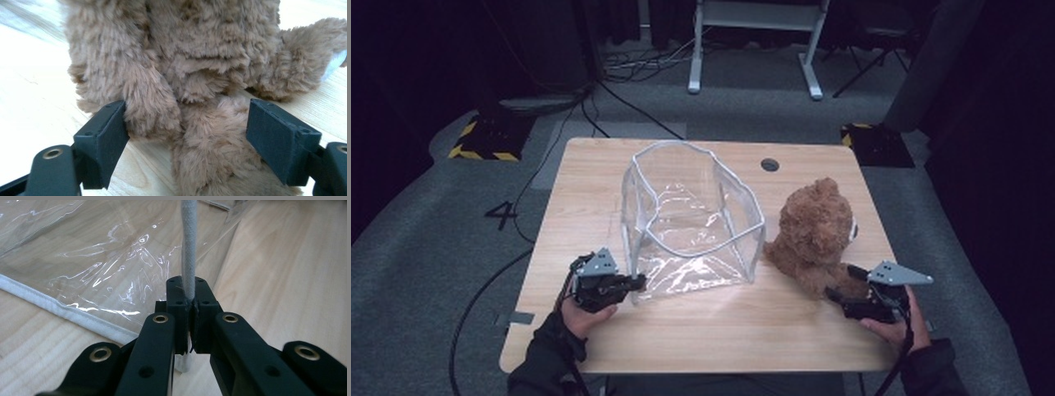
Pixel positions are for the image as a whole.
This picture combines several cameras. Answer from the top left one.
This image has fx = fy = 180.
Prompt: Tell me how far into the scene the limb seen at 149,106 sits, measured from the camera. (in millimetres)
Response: It's 95 millimetres away.

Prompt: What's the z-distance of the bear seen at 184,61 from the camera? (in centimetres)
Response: Roughly 10.4 centimetres from the viewpoint.

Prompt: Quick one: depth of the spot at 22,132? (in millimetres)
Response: The depth is 150 millimetres.

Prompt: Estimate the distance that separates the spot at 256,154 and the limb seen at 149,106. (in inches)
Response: The distance is about 2.3 inches.

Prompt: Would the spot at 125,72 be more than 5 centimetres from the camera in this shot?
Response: yes

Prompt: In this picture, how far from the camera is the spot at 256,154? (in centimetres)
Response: Close to 8.3 centimetres.

